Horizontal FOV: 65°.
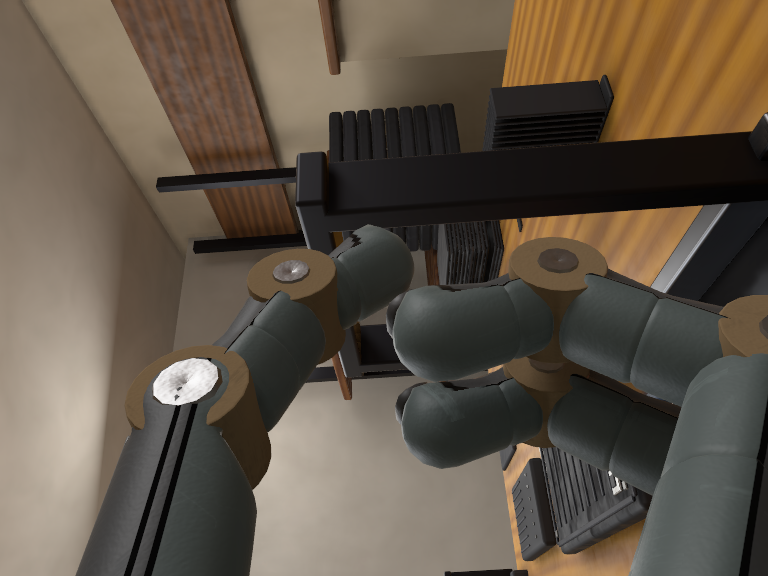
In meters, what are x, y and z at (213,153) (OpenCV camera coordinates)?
(-0.804, -0.634, 2.827)

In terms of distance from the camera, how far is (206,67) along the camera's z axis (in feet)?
7.893

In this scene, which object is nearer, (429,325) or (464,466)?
(429,325)

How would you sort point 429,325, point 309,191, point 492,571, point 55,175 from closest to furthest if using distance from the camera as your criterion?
point 429,325 < point 309,191 < point 492,571 < point 55,175

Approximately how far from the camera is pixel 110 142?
282.3 centimetres

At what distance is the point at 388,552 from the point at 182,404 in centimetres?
277.4

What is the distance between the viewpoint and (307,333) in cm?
9.5

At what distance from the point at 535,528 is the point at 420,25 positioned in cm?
164.8

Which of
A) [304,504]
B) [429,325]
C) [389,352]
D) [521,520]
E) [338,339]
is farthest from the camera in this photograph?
[304,504]

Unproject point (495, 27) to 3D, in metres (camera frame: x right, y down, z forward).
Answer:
(0.387, -0.905, 2.082)

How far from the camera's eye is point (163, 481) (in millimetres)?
68

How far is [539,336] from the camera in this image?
0.082m

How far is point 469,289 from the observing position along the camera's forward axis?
0.268 ft

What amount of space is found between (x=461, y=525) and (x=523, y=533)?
1456 millimetres

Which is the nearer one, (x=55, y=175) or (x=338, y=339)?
(x=338, y=339)

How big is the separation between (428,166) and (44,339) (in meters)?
2.246

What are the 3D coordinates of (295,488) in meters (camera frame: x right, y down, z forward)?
(-0.408, 0.925, 2.765)

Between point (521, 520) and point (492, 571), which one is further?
point (492, 571)

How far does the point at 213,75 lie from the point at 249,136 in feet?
1.171

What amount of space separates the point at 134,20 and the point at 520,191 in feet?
7.596

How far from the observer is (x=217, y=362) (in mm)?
85

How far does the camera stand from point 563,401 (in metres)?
0.091

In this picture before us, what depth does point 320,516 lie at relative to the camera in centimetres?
269.8
